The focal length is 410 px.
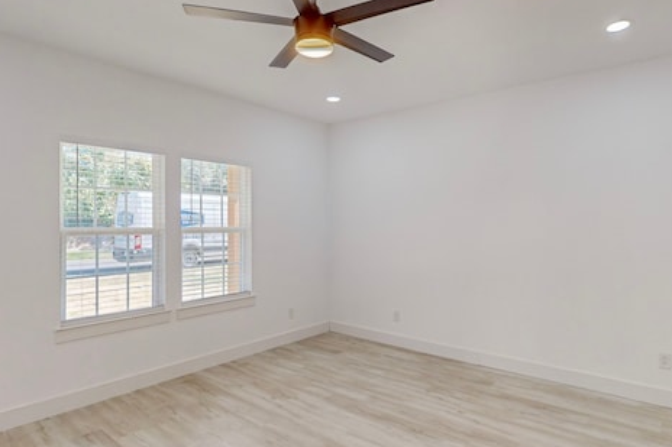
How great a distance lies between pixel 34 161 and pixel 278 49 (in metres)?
1.98

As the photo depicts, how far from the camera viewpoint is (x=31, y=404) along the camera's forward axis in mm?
3042

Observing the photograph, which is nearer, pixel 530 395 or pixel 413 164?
pixel 530 395

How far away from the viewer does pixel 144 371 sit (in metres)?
3.67

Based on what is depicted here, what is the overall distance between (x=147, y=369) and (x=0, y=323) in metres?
1.17

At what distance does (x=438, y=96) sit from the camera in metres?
4.24

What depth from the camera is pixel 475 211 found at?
13.7ft

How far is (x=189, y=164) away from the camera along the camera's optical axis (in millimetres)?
4071

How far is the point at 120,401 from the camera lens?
338cm

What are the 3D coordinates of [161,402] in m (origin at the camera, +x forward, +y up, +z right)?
(3.34, -1.44, -1.39)

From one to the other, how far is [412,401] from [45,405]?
2.77 meters

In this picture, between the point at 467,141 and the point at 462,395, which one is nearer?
the point at 462,395

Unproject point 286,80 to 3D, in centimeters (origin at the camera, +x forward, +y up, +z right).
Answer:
(379, 131, -45)

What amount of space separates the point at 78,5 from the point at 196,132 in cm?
159

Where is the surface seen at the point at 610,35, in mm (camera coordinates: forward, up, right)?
(2835, 1317, 1925)

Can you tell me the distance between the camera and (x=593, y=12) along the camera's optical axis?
99.6 inches

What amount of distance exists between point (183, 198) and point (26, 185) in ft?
4.09

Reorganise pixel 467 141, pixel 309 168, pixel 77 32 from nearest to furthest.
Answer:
pixel 77 32, pixel 467 141, pixel 309 168

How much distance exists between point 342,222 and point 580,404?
319cm

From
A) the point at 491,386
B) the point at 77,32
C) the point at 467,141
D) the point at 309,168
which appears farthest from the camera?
the point at 309,168

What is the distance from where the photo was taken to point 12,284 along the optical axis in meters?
2.99

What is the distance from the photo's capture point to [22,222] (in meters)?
3.04

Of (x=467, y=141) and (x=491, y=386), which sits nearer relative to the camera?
(x=491, y=386)
